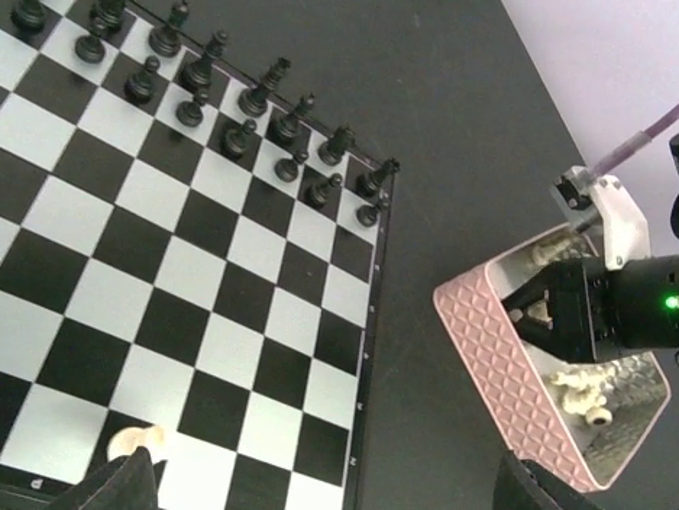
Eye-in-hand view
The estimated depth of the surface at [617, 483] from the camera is 0.466 metres.
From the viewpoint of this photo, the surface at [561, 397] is 0.461 metres away.
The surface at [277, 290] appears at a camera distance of 0.316 metres.
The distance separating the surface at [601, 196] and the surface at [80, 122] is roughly 0.307 metres.
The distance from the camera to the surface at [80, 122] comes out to 0.286 metres.
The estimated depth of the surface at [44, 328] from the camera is 0.233 metres.
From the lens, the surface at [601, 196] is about 0.363 metres away.
